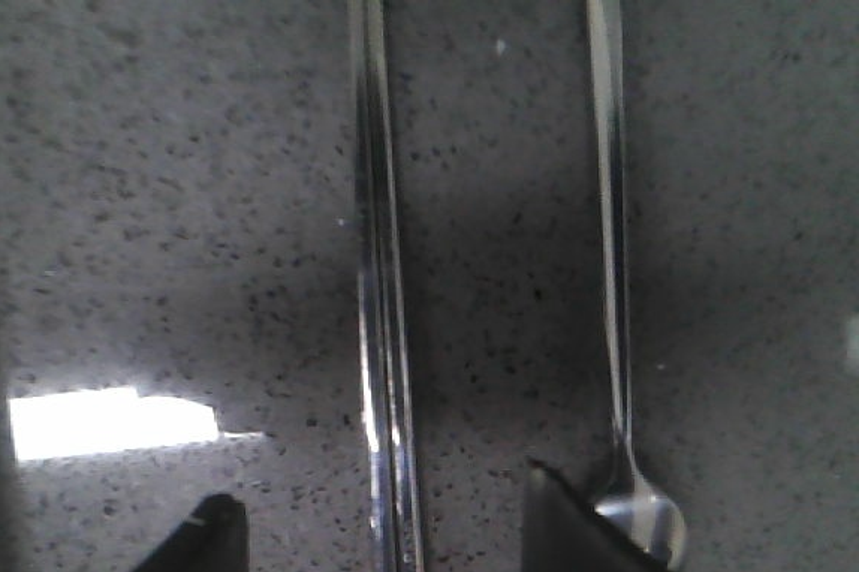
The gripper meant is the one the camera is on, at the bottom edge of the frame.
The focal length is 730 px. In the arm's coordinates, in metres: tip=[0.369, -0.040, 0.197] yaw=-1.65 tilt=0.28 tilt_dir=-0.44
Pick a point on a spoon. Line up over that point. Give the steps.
Spoon: pixel (630, 502)
Going straight down, the gripper lands at: (362, 439)
Gap right in the image ≈ 0.071 m
Gap up in the image ≈ -0.020 m
Image right, in the arm's axes = (cos(yaw), sin(yaw)) = (cos(-1.65), sin(-1.65)) = (-0.079, -0.997)
Image up, in the arm's axes = (-sin(yaw), cos(yaw)) = (0.997, -0.079)
Move = gap right × image right + gap up × image up = 0.071 × (-0.079, -0.997) + (-0.020) × (0.997, -0.079) = (-0.026, -0.069) m
Goal = tip + move = (0.369, -0.040) + (-0.026, -0.069) = (0.343, -0.109) m
Length of the move = √((-0.026)² + (-0.069)²) = 0.074 m
Lined up before moving (within 0.02 m)? 0.074 ≥ 0.02, so no
